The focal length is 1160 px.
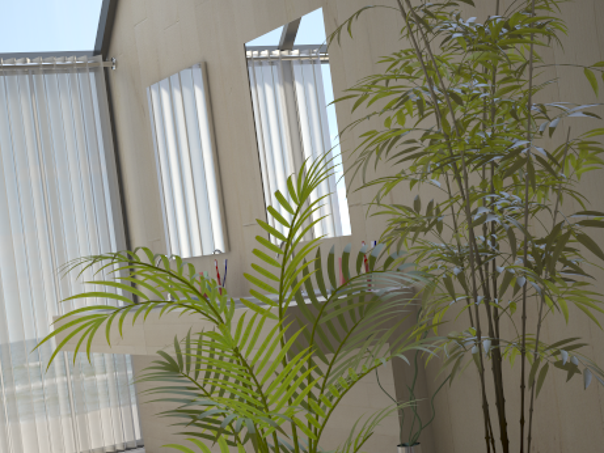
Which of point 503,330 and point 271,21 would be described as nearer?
point 503,330

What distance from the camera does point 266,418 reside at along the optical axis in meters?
2.19

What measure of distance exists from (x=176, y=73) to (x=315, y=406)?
3.36 m

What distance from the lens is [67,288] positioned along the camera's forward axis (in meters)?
5.97

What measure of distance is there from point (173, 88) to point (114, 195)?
873 millimetres

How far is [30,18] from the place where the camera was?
52.3 ft

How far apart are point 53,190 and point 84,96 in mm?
539

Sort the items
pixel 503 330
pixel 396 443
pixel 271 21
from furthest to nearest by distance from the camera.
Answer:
pixel 271 21, pixel 396 443, pixel 503 330

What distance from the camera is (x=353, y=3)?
4.17 meters

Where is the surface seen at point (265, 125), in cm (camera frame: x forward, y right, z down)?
(483, -15, -42)

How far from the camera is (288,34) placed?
4.59 m

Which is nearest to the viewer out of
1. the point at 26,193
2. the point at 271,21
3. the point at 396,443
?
the point at 396,443

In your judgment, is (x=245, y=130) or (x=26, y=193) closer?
(x=245, y=130)

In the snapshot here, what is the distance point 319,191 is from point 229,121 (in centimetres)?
77

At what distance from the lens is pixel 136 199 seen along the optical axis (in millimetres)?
6125

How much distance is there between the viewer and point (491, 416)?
372 cm

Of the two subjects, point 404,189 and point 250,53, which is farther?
point 250,53

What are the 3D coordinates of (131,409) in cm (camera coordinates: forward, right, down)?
(607, -89, 96)

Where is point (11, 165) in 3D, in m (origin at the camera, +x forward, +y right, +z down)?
(5.87, -1.47, -0.31)

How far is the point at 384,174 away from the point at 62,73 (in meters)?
2.57

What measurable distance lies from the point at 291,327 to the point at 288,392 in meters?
1.39

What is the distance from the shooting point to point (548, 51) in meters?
3.32

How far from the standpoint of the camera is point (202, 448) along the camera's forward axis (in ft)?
7.55
